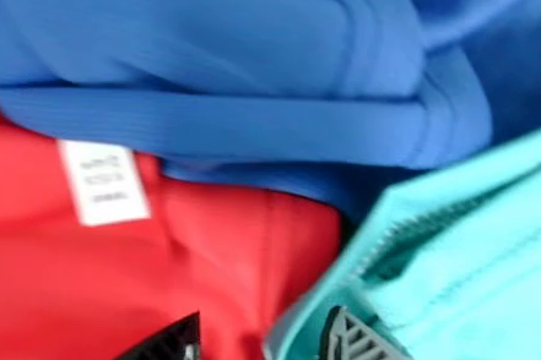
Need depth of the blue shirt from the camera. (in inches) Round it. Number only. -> 4
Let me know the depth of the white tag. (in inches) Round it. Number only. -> 4
